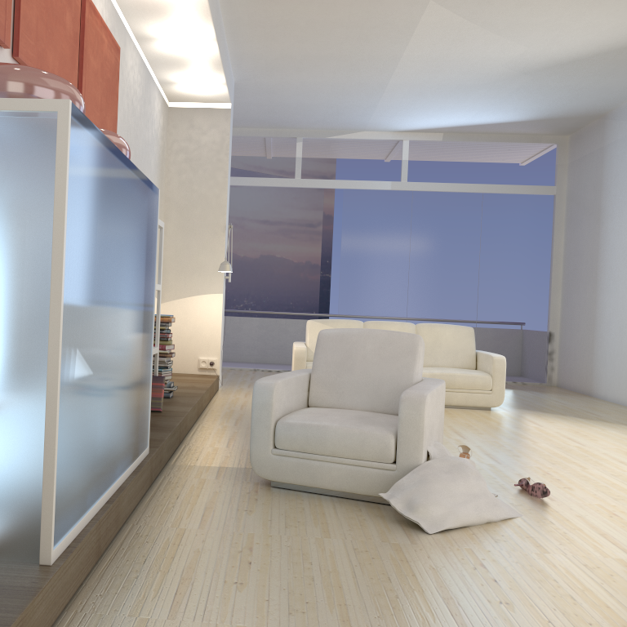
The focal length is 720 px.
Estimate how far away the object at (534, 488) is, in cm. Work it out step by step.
Endpoints: (518, 482), (550, 494)
Actual span ≈ 18.8 cm
Span in the image = √((550 − 518)² + (494 − 482)²) = 34 px
Distance from the camera = focal length × actual span ÷ span in the image = 720 × 18.8 ÷ 34 = 398.1 cm
